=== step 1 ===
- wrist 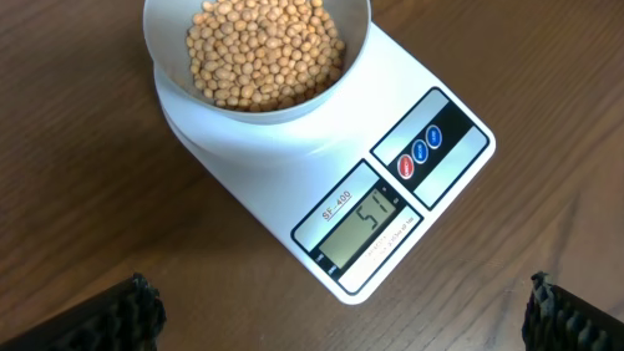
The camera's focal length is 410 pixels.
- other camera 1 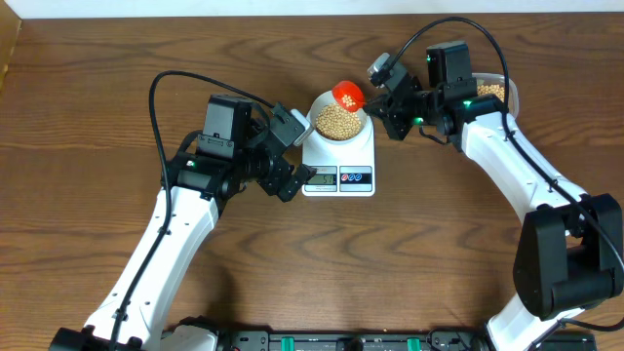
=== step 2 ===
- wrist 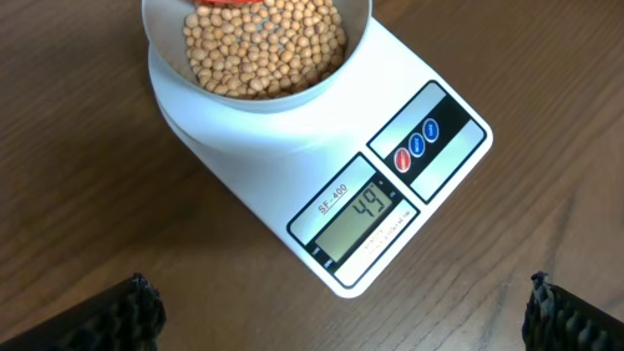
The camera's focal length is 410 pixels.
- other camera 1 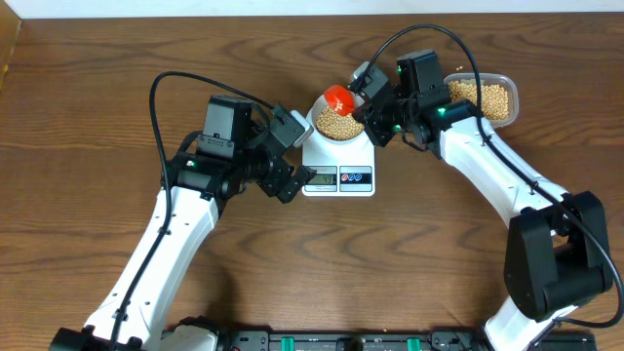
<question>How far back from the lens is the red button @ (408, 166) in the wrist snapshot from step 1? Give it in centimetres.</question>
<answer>Approximately 26.1 cm.</answer>
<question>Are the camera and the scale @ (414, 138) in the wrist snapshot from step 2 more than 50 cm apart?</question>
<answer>Nope.</answer>
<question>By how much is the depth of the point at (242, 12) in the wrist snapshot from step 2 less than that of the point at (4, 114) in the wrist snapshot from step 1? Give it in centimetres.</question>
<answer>4.1 cm.</answer>
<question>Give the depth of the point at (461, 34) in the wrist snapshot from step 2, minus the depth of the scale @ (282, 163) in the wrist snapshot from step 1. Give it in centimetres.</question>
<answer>5.0 cm.</answer>
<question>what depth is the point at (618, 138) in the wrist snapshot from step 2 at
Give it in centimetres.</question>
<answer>Approximately 28.2 cm.</answer>
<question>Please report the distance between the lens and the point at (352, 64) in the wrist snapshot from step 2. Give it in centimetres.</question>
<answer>Approximately 26.3 cm.</answer>
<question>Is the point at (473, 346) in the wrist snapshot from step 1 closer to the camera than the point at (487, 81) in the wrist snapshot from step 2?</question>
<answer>Yep.</answer>
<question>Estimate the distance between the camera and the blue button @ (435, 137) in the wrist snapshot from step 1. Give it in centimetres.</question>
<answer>Approximately 26.6 cm.</answer>
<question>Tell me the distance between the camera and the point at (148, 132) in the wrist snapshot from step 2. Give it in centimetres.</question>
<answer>Approximately 28.5 cm.</answer>
